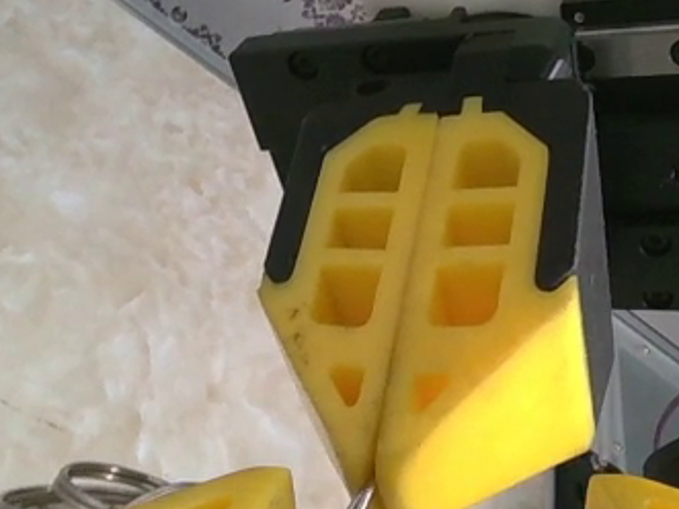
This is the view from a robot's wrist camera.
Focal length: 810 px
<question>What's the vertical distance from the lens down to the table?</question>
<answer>37 centimetres</answer>
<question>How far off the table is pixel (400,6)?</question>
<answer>30 centimetres</answer>
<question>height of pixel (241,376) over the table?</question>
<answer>0 centimetres</answer>
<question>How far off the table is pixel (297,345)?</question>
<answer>28 centimetres</answer>
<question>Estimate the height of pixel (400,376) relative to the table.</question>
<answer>30 centimetres</answer>
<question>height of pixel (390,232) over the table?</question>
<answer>30 centimetres</answer>
